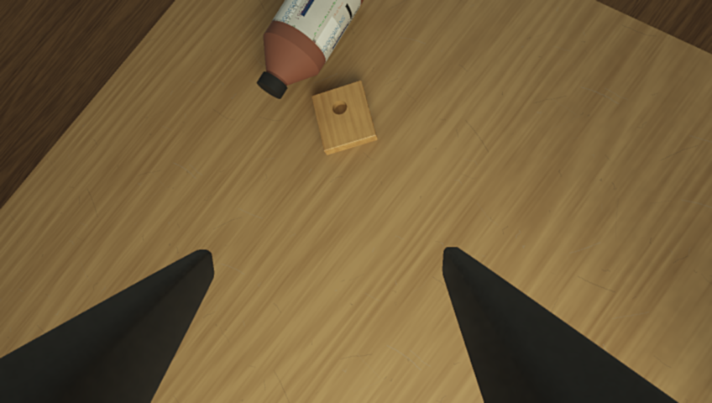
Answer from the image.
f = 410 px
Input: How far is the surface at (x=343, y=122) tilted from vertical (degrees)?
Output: 90
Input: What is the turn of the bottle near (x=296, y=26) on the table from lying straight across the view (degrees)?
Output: 59
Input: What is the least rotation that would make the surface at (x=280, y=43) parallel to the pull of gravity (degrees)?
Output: 54
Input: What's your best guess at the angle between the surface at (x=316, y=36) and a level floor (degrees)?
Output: 54
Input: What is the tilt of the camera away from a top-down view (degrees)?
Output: 17
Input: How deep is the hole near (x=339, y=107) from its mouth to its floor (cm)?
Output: 0.9
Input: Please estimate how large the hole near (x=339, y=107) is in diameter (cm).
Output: 1.6
